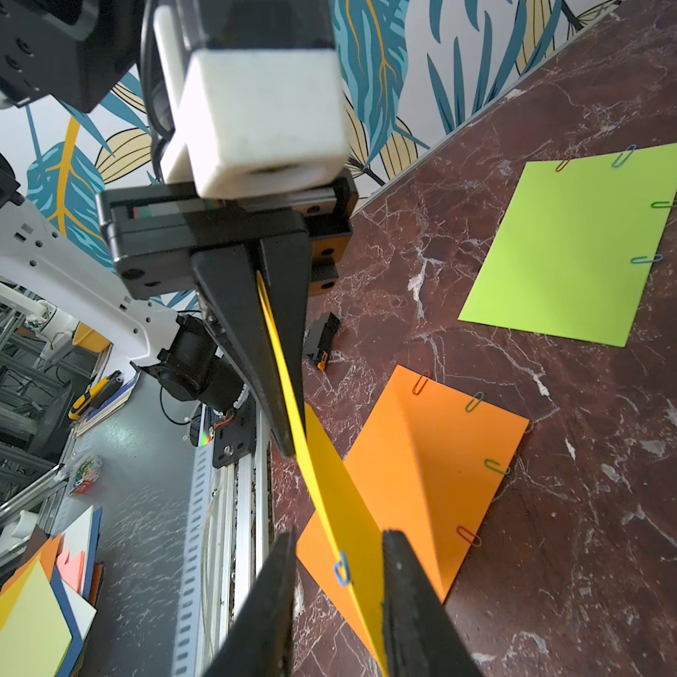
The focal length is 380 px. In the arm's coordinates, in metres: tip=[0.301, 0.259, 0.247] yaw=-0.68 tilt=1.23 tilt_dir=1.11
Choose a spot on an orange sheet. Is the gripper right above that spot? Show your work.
Orange sheet: at (426, 483)
Spot straight below the gripper: (527, 631)
Error right in the picture: about -0.055 m
Error up in the picture: about 0.102 m
Picture right, in the arm's axes = (cos(yaw), sin(yaw)) = (cos(-0.68), sin(-0.68)) = (0.778, -0.629)
Picture up, in the arm's axes = (-sin(yaw), cos(yaw)) = (0.629, 0.778)
Move = error right * picture right + error up * picture up = -0.055 * (0.778, -0.629) + 0.102 * (0.629, 0.778) = (0.021, 0.114) m
Target = tip + move = (0.301, 0.259) + (0.021, 0.114) = (0.322, 0.373) m
Distance to move = sqrt(0.021^2 + 0.114^2) = 0.116 m
Lined up (within 0.02 m)? 0.116 >= 0.02, so no
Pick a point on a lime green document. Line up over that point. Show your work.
Lime green document: at (558, 283)
Spot straight below the gripper: (527, 631)
Error right in the picture: about 0.104 m
Error up in the picture: about 0.246 m
Picture right, in the arm's axes = (cos(yaw), sin(yaw)) = (cos(-0.68), sin(-0.68)) = (0.778, -0.629)
Picture up, in the arm's axes = (-sin(yaw), cos(yaw)) = (0.629, 0.778)
Move = error right * picture right + error up * picture up = 0.104 * (0.778, -0.629) + 0.246 * (0.629, 0.778) = (0.236, 0.126) m
Target = tip + move = (0.301, 0.259) + (0.236, 0.126) = (0.537, 0.385) m
Distance to move = sqrt(0.236^2 + 0.126^2) = 0.268 m
Lined up before the move (within 0.02 m)? 0.268 >= 0.02, so no
